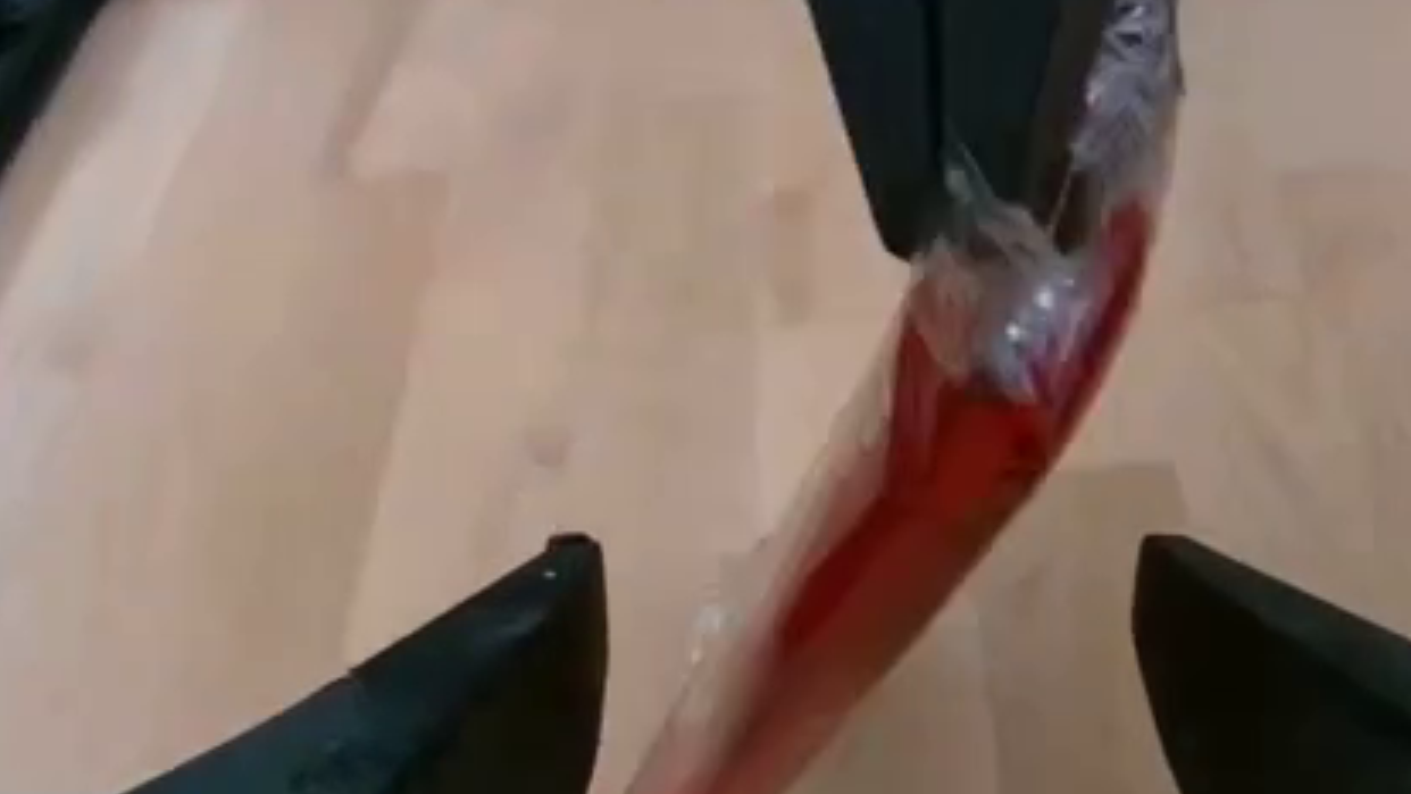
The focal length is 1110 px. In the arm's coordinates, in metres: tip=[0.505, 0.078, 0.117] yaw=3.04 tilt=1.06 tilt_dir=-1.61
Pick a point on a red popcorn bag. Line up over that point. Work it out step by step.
Red popcorn bag: at (952, 437)
Where the gripper would land: (884, 605)
Error right in the image ≈ 0.007 m
Error up in the image ≈ -0.007 m, after correcting for the viewing angle (in raw pixels, the point is above the landing spot)
Image right, in the arm's axes = (cos(yaw), sin(yaw)) = (cos(3.04), sin(3.04)) = (-0.995, 0.101)
Image up, in the arm's axes = (-sin(yaw), cos(yaw)) = (-0.101, -0.995)
Move = error right × image right + error up × image up = 0.007 × (-0.995, 0.101) + (-0.007) × (-0.101, -0.995) = (-0.006, 0.008) m
New position = tip + move = (0.505, 0.078) + (-0.006, 0.008) = (0.499, 0.086) m
Distance to move = √((-0.006)² + 0.008²) = 0.010 m
Lined up already (within 0.02 m)? 0.010 < 0.02, so yes
